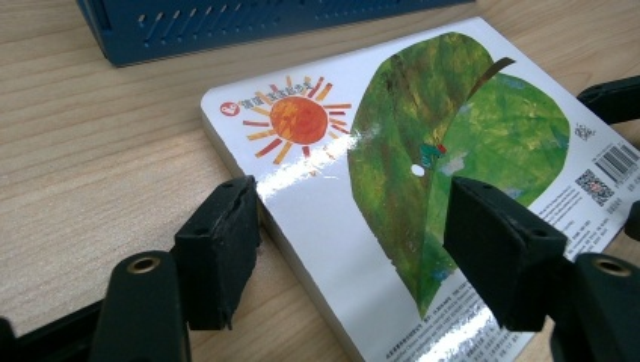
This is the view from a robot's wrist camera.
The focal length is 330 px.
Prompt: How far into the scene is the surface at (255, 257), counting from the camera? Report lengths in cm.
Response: around 10 cm

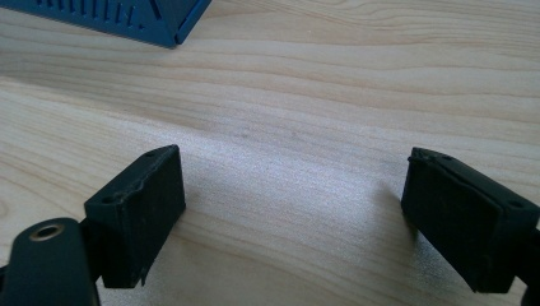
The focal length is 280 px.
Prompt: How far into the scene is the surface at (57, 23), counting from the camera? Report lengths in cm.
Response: around 14 cm

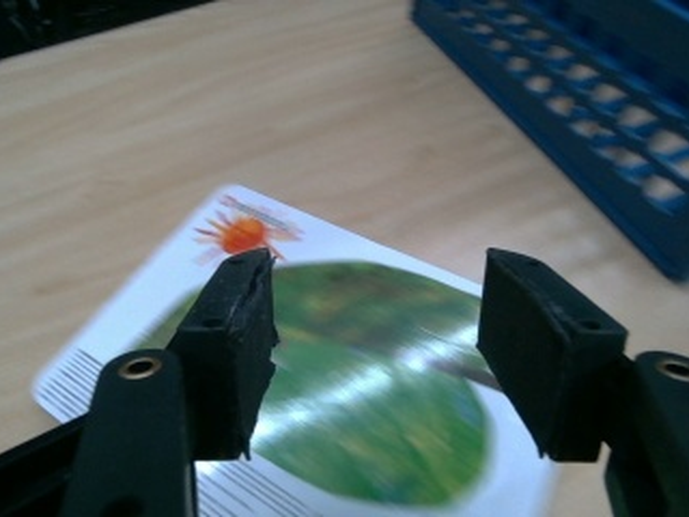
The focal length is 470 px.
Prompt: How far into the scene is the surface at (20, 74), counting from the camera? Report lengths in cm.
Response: around 33 cm

